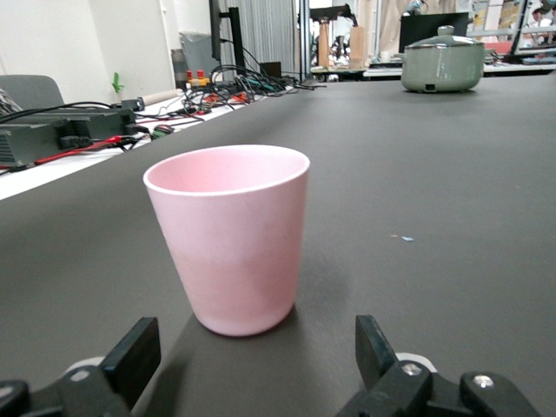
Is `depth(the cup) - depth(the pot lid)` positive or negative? Negative.
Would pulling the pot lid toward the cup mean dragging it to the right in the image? No.
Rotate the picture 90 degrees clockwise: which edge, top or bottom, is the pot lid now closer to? Bottom.
